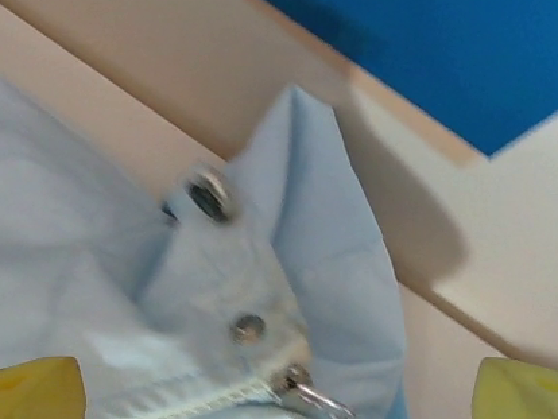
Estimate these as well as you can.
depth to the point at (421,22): 19.8 cm
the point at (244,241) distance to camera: 18.2 cm
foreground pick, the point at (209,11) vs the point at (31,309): the point at (31,309)
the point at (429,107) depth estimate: 23.1 cm
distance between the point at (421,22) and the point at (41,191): 17.2 cm
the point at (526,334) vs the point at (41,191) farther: the point at (526,334)
